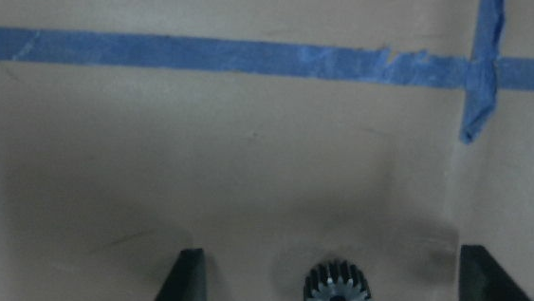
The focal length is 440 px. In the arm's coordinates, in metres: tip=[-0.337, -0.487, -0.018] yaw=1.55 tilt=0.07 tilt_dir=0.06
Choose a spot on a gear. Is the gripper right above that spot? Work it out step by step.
Gear: at (336, 289)
Spot straight below the gripper: (329, 257)
Offset right in the image ≈ 0.000 m
Offset up in the image ≈ 0.003 m
Image right, in the arm's axes = (cos(yaw), sin(yaw)) = (cos(1.55), sin(1.55)) = (0.021, 1.000)
Image up, in the arm's axes = (-sin(yaw), cos(yaw)) = (-1.000, 0.021)
Move = offset right × image right + offset up × image up = 0.000 × (0.021, 1.000) + 0.003 × (-1.000, 0.021) = (-0.003, 0.000) m
New position = tip + move = (-0.337, -0.487) + (-0.003, 0.000) = (-0.340, -0.487) m
Distance to move = √((-0.003)² + 0.000²) = 0.003 m
Lined up (within 0.02 m)? 0.003 < 0.02, so yes
